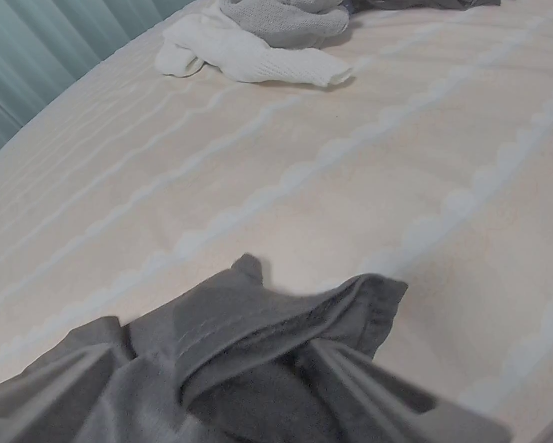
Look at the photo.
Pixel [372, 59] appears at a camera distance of twenty-three centimetres.
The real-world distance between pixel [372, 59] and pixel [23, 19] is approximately one hundred fifty-two centimetres.
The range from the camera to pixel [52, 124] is forty-nine centimetres.
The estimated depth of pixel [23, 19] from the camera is sixty-two centimetres.
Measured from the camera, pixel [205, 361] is seven centimetres away.
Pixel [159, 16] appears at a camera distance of one hundred one centimetres.
